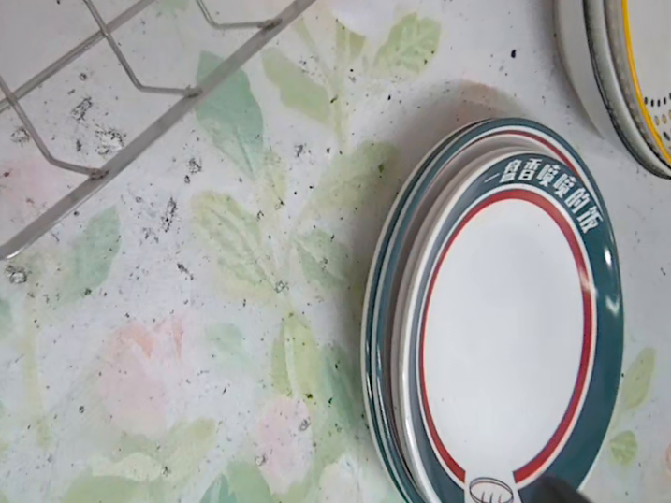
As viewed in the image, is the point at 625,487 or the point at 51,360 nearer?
the point at 51,360

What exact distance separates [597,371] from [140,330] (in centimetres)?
27.4

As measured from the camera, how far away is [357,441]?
1.057 feet

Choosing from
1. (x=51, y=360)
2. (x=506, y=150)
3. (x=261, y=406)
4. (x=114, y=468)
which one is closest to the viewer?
(x=51, y=360)

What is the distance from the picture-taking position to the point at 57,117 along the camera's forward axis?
0.207 metres

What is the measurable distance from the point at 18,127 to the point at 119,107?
3.8 cm

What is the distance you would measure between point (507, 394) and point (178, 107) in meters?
0.240

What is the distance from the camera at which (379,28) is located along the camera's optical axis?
0.310 m

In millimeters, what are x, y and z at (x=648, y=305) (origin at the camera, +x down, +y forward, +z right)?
(31, 510, 217)

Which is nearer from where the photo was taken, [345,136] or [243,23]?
[243,23]

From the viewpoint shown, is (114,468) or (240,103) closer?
(114,468)

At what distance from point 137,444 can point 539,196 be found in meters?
0.236

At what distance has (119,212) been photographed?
227 mm

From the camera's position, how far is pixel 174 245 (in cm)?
24.5

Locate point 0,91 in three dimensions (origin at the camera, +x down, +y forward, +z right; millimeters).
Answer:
(-51, 193, -114)

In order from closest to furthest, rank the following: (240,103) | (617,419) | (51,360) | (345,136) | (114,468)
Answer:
(51,360)
(114,468)
(240,103)
(345,136)
(617,419)

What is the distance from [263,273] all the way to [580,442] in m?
0.216

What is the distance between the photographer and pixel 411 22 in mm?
325

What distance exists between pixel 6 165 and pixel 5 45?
3.9cm

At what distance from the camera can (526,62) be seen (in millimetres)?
393

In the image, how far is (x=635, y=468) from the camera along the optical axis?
50.7cm

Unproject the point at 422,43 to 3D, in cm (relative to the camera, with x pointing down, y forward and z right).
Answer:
(-10.3, 33.2, 4.3)

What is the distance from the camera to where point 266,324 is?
27.9cm
